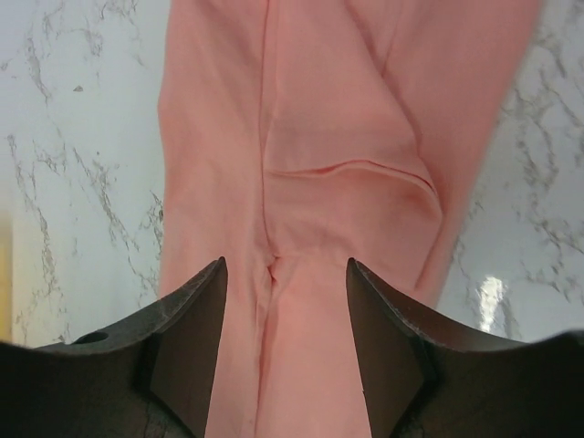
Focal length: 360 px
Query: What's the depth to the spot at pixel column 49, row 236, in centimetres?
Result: ~35.8 cm
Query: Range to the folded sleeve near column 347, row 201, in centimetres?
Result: ~23.5 cm
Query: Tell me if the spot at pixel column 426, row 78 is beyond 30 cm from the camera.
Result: no
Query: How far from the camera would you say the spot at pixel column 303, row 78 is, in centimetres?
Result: ~23.8 cm
